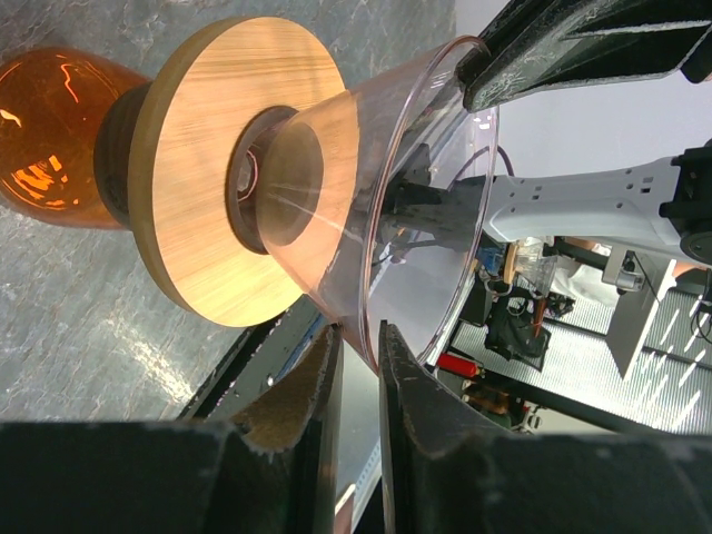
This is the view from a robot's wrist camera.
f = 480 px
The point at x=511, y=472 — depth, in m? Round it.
0.03 m
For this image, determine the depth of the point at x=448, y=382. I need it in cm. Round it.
442 cm
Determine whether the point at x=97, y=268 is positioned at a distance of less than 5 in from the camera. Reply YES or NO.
NO
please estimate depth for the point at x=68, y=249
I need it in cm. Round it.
27 cm
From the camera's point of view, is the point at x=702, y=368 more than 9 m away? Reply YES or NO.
NO
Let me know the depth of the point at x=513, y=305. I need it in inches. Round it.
164 in
